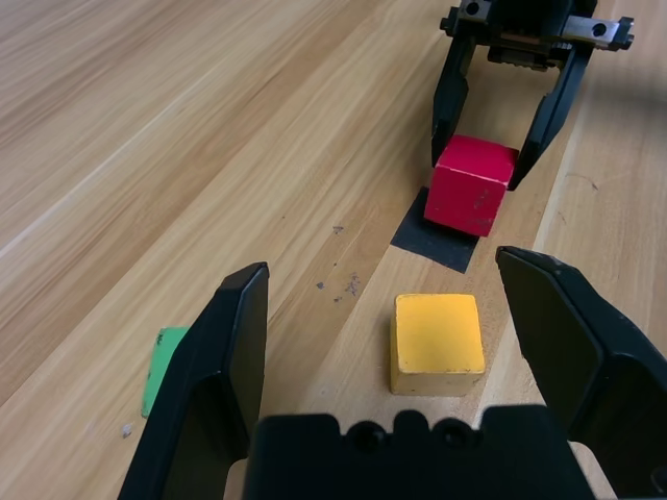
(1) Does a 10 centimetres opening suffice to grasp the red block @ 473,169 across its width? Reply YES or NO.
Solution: YES
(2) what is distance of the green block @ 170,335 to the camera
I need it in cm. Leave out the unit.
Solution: 19.7
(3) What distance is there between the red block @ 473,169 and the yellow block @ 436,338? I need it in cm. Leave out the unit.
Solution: 10.0
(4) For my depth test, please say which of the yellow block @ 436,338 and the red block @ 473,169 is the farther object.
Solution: red block
